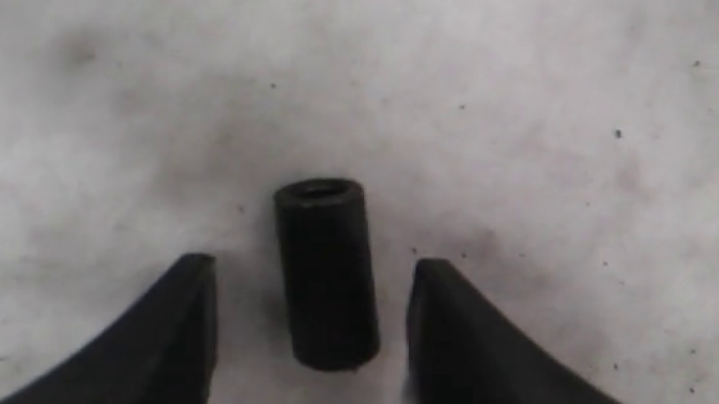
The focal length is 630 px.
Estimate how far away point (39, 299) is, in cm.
11.5
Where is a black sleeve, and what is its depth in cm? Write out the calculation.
Position in the image: (324, 272)
Opposite edges: (316, 178), (337, 370)
Size in pixels = √((337 − 316)² + (370 − 178)²) = 193 px
True size ≈ 3.5 cm
Distance from the camera = focal length × true size ÷ size in pixels = 630 × 3.5 ÷ 193 = 11.4 cm
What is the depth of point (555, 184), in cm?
14.4
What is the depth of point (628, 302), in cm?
15.5
